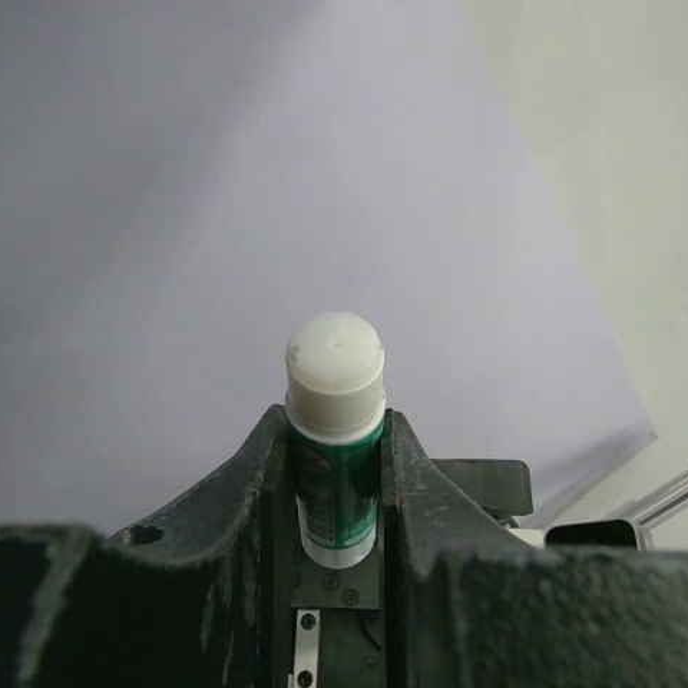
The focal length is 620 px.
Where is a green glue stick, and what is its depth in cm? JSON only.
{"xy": [334, 350], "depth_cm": 10.9}
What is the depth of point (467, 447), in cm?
89.8
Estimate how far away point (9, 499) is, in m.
0.784
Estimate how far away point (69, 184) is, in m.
0.742
